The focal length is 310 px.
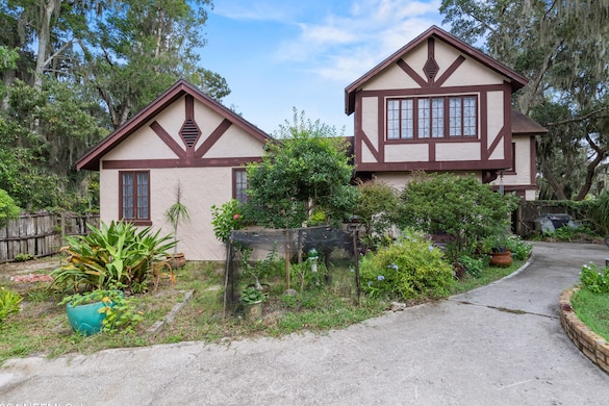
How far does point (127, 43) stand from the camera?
19.4 meters

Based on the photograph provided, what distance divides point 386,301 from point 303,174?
2.77 meters

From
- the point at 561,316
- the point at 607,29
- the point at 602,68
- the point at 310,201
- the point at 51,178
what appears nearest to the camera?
the point at 561,316

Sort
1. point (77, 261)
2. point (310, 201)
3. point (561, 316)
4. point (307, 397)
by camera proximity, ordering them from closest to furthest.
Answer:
point (307, 397), point (561, 316), point (77, 261), point (310, 201)

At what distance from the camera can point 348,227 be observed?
677cm

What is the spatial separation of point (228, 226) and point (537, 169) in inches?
858

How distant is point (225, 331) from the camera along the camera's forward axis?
4.14 m

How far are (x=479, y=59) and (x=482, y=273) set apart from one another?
6552 millimetres

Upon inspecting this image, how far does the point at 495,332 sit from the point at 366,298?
181 cm

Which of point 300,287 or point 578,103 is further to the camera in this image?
point 578,103

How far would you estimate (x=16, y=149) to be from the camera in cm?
1140

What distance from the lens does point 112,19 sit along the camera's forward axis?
737 inches

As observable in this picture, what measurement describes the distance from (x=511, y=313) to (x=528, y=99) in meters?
16.2

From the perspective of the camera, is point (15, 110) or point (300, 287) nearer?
point (300, 287)

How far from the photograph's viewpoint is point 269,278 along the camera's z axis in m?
5.38

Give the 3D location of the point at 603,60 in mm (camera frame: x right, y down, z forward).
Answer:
(14318, -6796, 14627)

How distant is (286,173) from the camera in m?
6.17

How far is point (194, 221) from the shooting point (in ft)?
29.9

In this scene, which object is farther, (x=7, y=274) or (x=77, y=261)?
(x=7, y=274)

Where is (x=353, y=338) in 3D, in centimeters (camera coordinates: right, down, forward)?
(61, 169, 385)

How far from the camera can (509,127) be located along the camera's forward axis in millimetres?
9274

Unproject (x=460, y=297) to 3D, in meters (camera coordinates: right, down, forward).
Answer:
(2.73, 1.65, 5.37)

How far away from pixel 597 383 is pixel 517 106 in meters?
17.7
